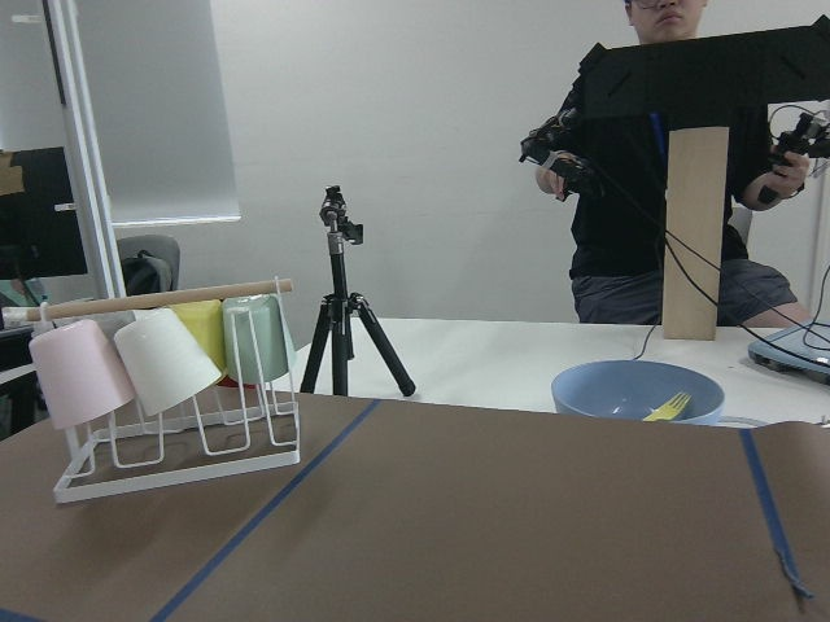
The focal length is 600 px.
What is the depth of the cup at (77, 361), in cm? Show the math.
Real size ≈ 8.6 cm
Opposite edges: (65, 325), (96, 417)
Size in pixels = √((96 − 65)² + (417 − 325)²) = 97 px
Distance from the camera = focal length × real size ÷ size in pixels = 600 × 8.6 ÷ 97 = 53.2 cm
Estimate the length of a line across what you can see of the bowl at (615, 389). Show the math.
Real size ≈ 19.5 cm
Opposite edges: (551, 384), (723, 396)
Size in pixels = √((723 − 551)² + (396 − 384)²) = 172 px
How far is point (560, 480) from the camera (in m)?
0.535
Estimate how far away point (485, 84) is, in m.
2.361
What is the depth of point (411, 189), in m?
2.565
